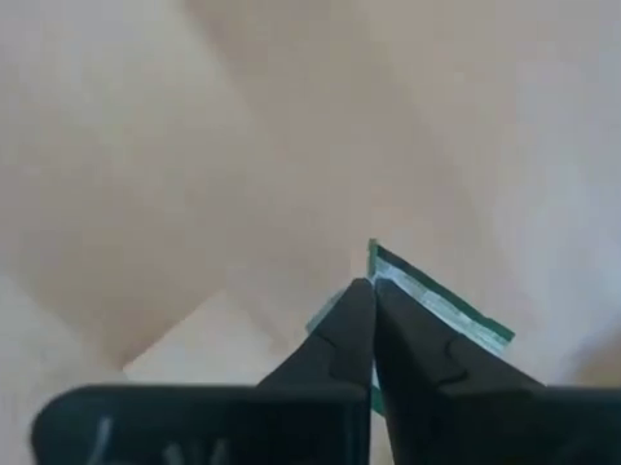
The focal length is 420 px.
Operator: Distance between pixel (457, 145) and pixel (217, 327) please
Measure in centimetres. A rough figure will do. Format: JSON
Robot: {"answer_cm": 12}
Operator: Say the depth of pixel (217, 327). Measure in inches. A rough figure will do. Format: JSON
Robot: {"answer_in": 6}
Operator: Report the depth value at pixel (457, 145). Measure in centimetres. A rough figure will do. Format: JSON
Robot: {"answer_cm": 16}
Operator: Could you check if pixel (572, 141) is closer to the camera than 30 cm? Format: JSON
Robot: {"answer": true}
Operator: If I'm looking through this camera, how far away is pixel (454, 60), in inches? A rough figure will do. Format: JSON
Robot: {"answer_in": 6}
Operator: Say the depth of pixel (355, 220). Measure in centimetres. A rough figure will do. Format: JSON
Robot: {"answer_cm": 16}
